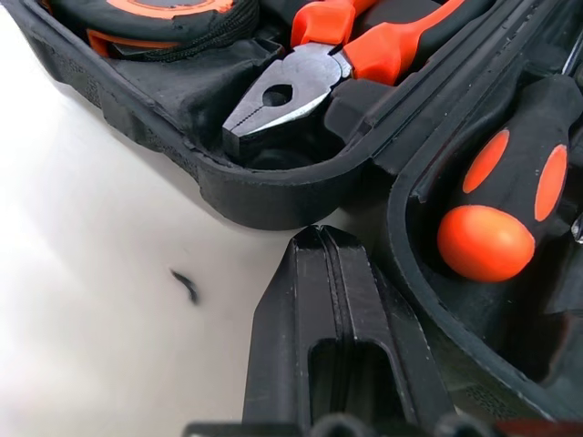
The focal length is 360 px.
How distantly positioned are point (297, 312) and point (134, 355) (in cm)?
4.9

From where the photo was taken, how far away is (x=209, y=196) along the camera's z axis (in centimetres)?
9.0

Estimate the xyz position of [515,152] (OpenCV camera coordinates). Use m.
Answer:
(0.057, -0.017, 0.090)

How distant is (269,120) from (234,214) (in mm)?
26

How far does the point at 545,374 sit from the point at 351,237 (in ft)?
0.150

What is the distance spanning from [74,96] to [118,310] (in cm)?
8.1

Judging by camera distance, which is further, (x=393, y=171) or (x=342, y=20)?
(x=342, y=20)

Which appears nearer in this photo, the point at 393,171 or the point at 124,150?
the point at 393,171

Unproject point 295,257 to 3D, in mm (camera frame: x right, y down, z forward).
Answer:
(1, 8, 75)

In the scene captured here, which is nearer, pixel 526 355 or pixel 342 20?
pixel 526 355

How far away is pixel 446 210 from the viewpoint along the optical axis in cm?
8.9

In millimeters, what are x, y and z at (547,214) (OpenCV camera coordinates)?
(61, -1, 84)

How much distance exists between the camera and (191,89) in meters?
0.096

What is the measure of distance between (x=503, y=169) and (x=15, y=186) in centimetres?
13.5

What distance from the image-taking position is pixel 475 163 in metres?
0.093

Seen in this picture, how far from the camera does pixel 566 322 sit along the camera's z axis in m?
0.074

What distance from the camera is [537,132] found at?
9.5cm

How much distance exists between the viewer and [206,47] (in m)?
0.109

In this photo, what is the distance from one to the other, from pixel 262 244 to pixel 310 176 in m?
0.032

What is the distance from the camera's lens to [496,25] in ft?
0.378

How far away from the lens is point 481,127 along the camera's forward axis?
0.099 meters
